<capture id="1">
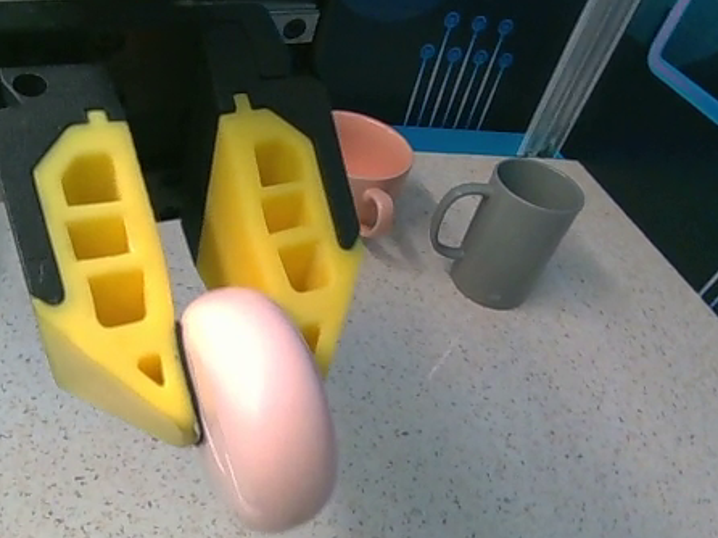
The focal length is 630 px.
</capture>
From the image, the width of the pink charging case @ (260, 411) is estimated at 2.4 centimeters.
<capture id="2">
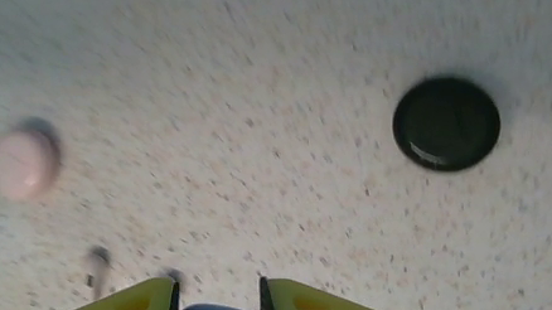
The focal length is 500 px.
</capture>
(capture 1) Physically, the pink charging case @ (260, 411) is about 4.5 centimeters in length.
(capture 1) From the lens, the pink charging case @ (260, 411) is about 10.6 centimeters away.
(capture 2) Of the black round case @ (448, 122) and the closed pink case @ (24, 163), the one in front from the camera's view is the black round case.
